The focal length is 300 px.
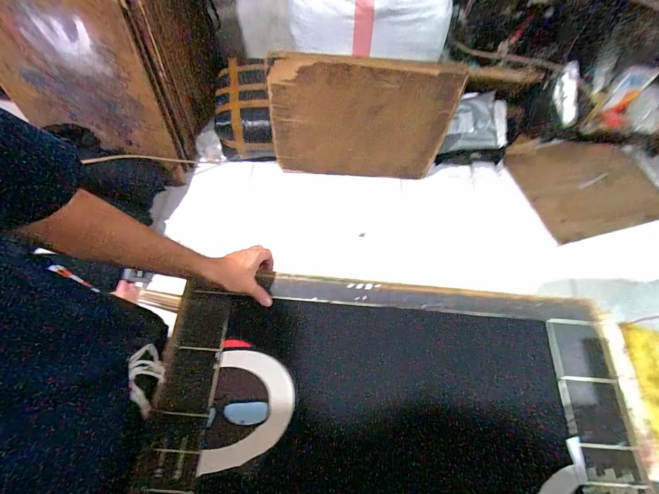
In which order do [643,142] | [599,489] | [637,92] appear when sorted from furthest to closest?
[643,142] → [637,92] → [599,489]

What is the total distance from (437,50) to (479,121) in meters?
0.546

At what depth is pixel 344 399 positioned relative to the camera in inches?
20.70

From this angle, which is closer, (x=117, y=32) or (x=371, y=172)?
(x=117, y=32)

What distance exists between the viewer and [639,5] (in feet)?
3.679

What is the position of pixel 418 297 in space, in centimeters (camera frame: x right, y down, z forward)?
(16.9, 9.5, 57.7)

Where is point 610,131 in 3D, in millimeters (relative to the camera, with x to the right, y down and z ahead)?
(1573, -645, 1705)

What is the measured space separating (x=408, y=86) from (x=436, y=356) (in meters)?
1.082

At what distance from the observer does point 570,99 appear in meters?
1.312

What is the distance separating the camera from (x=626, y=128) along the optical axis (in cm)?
169.3

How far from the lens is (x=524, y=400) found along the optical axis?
524 millimetres

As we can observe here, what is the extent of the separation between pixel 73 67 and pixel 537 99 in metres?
1.990

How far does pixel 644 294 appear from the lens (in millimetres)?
1277

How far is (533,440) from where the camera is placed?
1.650ft

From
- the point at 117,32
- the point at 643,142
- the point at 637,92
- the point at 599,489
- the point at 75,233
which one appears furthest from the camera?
the point at 643,142

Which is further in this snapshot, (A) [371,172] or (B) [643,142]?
(B) [643,142]

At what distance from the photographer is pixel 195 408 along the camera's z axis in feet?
1.612

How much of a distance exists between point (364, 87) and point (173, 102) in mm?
913

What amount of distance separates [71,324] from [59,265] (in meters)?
0.084

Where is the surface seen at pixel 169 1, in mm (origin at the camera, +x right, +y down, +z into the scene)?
(-647, -994, 1232)

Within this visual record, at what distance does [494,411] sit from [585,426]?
14.4 cm

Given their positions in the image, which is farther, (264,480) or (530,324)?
(530,324)

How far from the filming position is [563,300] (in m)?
0.596
